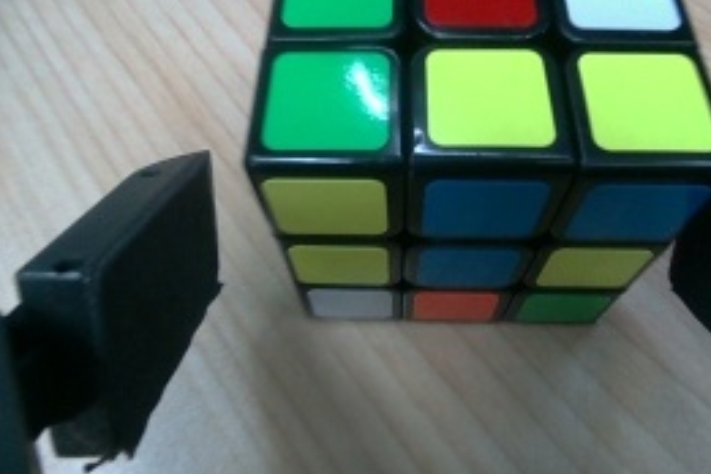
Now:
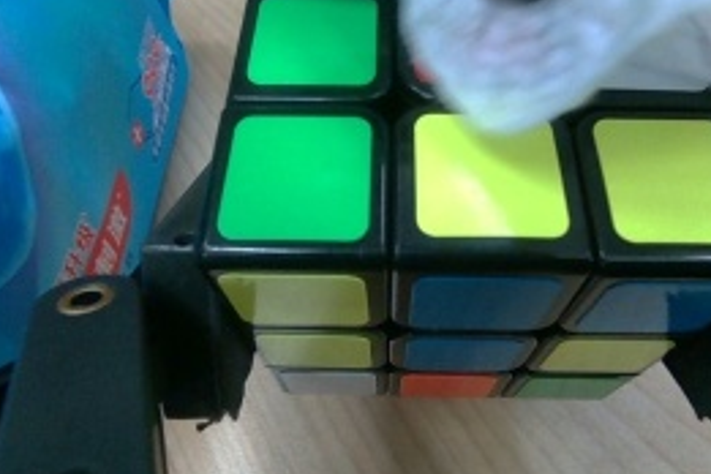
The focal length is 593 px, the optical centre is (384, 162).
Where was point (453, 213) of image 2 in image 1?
moved
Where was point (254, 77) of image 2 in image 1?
moved
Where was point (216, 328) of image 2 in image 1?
on the gripper
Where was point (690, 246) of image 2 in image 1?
moved
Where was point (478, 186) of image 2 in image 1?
moved
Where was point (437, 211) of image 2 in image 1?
moved
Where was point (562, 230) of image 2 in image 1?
moved
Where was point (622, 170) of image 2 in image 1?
moved
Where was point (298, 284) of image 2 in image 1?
moved
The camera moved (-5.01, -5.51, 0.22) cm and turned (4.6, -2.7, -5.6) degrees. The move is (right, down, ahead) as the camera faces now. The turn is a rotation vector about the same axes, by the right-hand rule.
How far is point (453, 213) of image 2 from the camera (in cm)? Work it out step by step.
Match in image 1: it moved, so can't triangulate
Estimated depth ~ 6.4 cm
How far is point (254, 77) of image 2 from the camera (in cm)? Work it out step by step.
Match in image 1: it moved, so can't triangulate
Estimated depth ~ 7.2 cm
